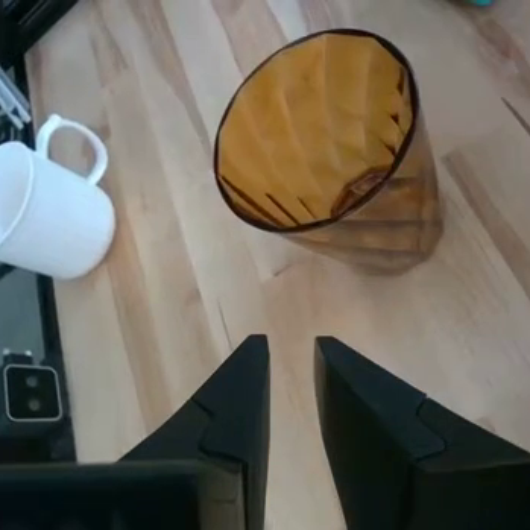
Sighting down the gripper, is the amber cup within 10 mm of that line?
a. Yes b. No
b
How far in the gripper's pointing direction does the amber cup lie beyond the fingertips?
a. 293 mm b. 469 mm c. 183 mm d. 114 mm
c
